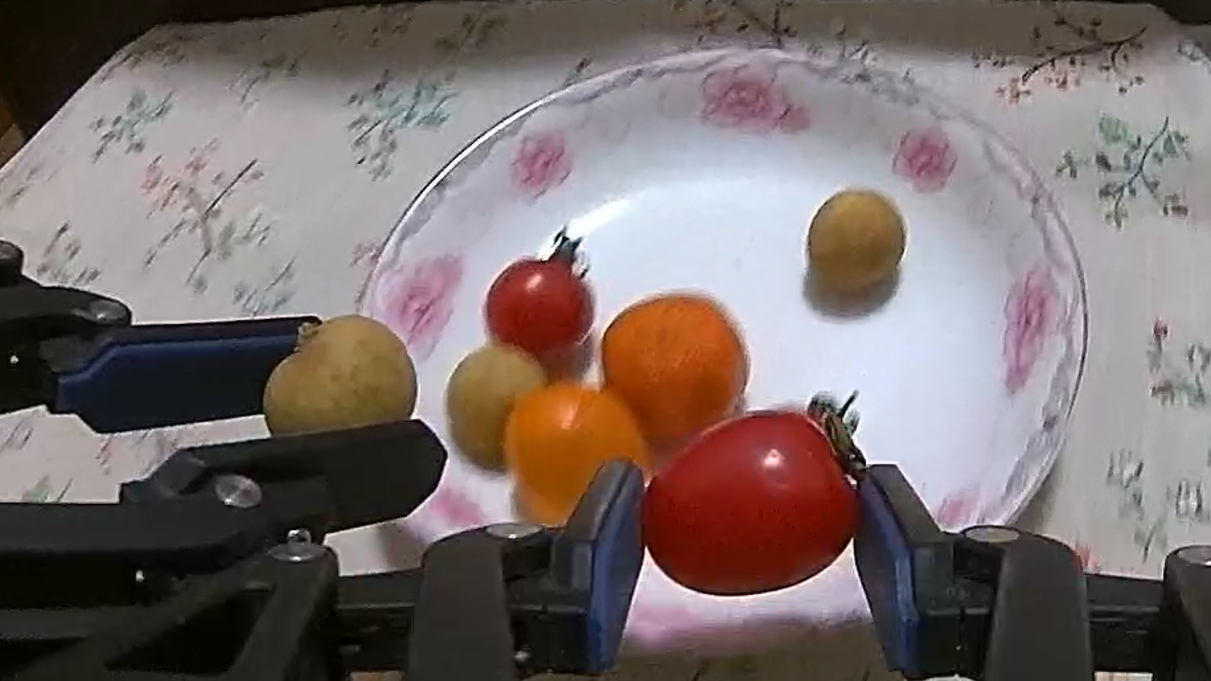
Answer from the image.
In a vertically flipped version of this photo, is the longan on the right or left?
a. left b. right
a. left
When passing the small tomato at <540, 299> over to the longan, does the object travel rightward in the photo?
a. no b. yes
a. no
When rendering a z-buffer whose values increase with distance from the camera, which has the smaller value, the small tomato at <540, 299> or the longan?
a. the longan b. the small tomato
a. the longan
